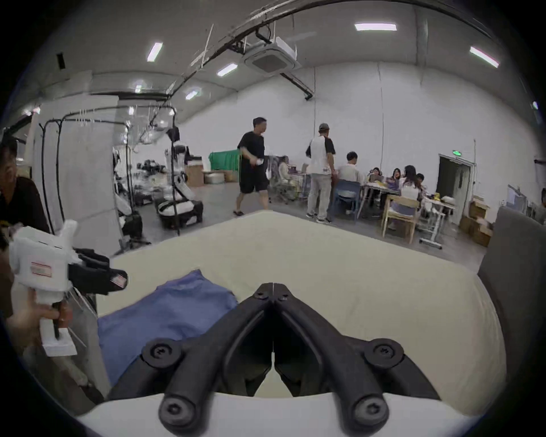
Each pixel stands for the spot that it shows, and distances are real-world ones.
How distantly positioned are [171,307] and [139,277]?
29.9cm

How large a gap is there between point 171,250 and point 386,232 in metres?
3.14

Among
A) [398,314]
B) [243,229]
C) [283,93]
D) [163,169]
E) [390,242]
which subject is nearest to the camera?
[398,314]

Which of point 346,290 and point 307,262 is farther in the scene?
point 307,262

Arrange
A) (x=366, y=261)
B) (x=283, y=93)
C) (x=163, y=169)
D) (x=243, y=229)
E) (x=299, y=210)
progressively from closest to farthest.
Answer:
(x=366, y=261), (x=243, y=229), (x=163, y=169), (x=299, y=210), (x=283, y=93)

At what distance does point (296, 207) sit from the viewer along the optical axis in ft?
12.10

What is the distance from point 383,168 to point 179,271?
592.9cm

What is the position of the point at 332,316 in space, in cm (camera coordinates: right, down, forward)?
(19.8, 32.3, 45.3)

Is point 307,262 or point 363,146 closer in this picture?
point 307,262

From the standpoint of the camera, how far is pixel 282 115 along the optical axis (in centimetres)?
616.1

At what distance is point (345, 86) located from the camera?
4.29 metres

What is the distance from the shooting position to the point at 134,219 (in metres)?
1.63

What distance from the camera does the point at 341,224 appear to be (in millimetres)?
2780

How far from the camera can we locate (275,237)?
1030 millimetres

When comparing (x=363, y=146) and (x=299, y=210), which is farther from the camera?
(x=363, y=146)

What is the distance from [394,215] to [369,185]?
36.49 inches

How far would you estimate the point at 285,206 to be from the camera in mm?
3770

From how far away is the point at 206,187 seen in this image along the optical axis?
6335mm

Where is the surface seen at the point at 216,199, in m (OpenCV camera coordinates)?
(-1.562, -0.539, 4.320)

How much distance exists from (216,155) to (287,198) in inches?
250.83

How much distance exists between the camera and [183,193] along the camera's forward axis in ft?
7.53

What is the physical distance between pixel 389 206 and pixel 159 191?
4.34 m

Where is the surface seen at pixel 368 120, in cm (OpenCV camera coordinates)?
(328.7, -337.2, 425.3)
